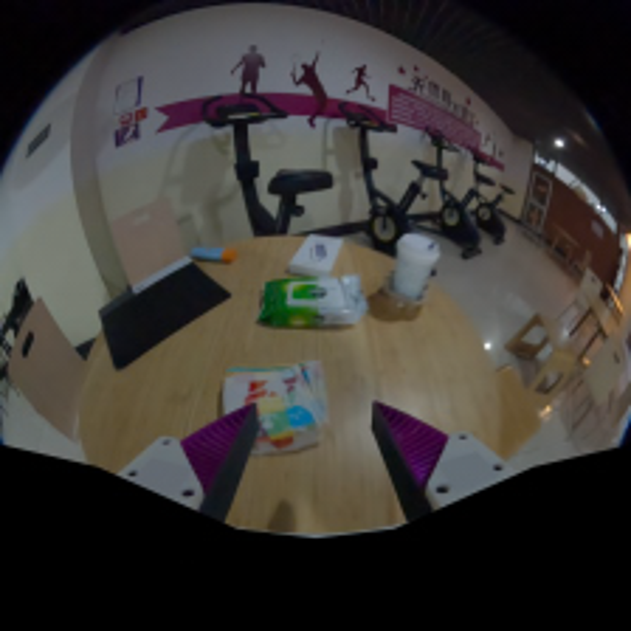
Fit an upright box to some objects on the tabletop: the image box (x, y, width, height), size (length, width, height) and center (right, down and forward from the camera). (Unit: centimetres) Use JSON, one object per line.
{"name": "green wet wipes pack", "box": [259, 276, 107, 51], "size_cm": [20.8, 10.8, 4.5], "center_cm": [-0.7, -2.7, 50.5]}

